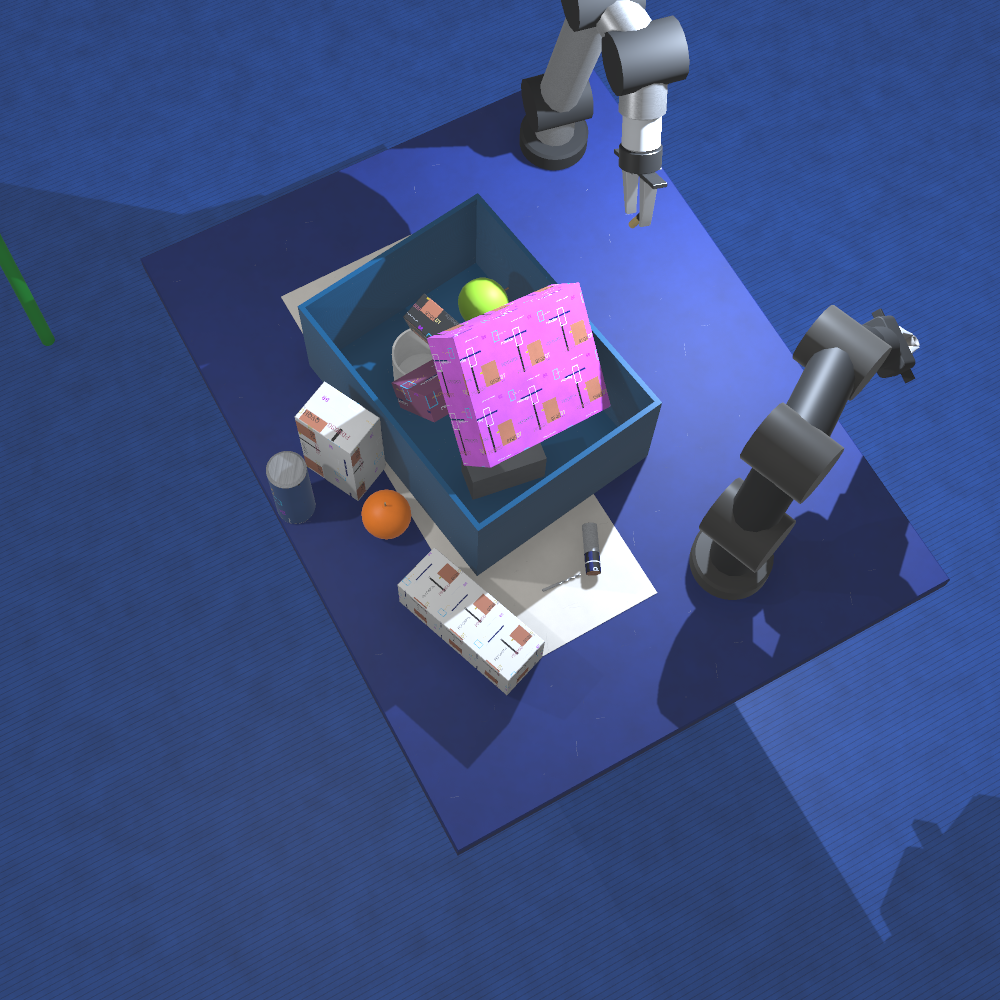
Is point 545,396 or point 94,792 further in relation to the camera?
point 94,792

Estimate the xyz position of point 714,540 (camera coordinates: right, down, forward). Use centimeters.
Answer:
(27.6, 5.2, 194.8)

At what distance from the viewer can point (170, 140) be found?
3414 millimetres

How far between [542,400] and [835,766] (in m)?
1.288

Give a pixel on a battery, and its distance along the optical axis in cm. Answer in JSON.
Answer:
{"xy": [591, 549], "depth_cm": 205.3}

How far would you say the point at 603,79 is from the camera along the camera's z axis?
137.97 inches

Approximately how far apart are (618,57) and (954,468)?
1613 mm

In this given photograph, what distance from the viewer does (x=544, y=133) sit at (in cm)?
226.2

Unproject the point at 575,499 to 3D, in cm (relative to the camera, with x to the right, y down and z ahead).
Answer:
(10.3, -0.1, 207.0)

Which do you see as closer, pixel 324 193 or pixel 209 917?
pixel 324 193

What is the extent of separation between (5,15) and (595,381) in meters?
2.216

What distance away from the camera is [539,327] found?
1.944 m

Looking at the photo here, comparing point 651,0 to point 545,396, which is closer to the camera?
point 545,396

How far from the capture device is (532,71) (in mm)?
3509

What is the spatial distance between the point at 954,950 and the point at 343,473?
154.7 centimetres

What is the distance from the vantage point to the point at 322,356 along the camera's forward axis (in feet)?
6.780

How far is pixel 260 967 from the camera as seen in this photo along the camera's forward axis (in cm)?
274.2

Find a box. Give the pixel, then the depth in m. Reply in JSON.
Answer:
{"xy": [470, 620], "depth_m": 1.960}

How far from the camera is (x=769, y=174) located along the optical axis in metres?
3.415
